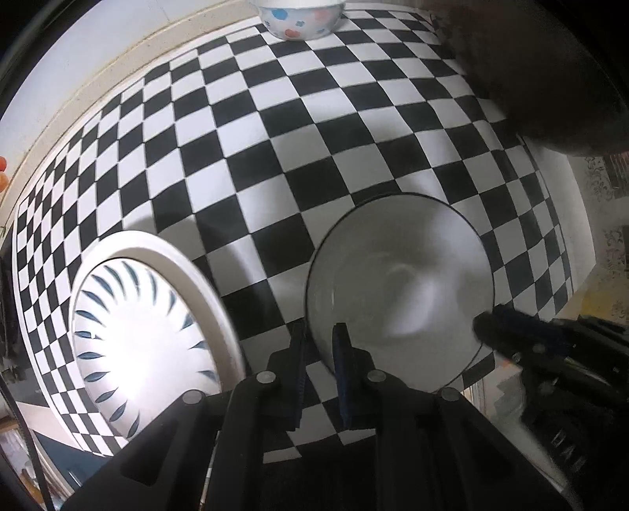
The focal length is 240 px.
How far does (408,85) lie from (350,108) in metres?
0.085

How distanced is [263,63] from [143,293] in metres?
0.269

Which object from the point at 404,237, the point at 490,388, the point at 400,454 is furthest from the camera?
the point at 490,388

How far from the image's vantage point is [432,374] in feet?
0.416

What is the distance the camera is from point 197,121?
198mm

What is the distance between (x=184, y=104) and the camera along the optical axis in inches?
7.84

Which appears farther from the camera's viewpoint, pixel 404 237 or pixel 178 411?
pixel 404 237

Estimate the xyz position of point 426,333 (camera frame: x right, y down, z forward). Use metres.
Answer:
(0.073, 0.044, 0.143)

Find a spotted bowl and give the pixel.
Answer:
(295, 19)

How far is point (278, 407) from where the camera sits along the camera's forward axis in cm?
6.7

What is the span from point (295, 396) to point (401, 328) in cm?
9.9

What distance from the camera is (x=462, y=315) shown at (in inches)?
5.11

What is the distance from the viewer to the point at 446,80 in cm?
20.2

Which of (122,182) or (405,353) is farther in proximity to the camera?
(122,182)

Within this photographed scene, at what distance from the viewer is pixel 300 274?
0.190 metres

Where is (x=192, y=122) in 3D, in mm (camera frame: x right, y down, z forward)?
(-126, -149, 198)

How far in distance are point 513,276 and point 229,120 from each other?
1.074 feet

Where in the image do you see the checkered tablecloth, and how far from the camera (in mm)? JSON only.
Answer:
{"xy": [298, 130], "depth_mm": 197}

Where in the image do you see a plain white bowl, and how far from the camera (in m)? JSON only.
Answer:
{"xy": [400, 286], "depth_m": 0.147}

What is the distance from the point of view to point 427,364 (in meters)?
0.132
